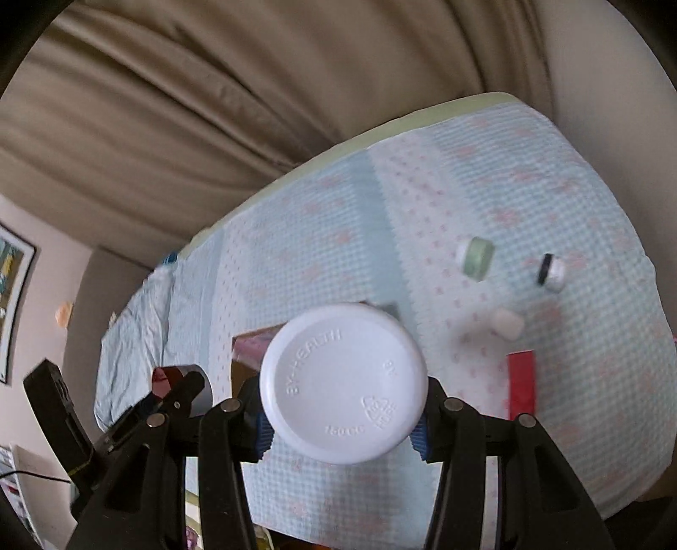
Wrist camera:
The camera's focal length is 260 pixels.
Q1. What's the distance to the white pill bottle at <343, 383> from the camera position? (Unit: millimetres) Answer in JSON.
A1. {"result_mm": 73}

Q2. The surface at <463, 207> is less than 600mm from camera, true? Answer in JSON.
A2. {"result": true}

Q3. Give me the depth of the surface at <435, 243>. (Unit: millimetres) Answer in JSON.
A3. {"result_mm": 437}

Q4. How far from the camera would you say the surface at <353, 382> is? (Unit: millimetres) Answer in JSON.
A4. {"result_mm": 73}

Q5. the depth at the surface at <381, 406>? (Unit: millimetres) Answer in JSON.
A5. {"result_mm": 70}

